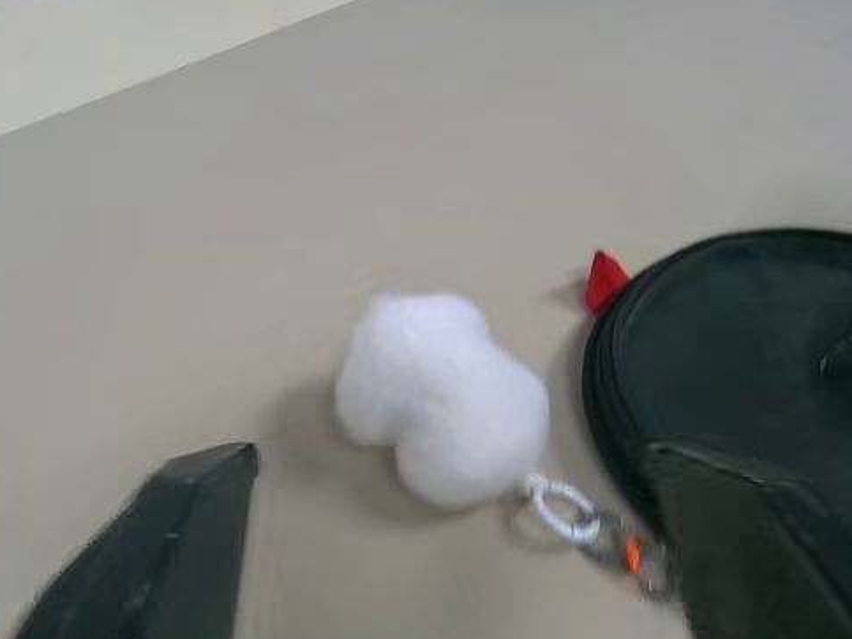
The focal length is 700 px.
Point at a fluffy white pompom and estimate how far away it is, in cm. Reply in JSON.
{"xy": [429, 387], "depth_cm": 19.1}
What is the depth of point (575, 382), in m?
0.230
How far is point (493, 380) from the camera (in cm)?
19.4
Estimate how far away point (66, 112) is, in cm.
36.8
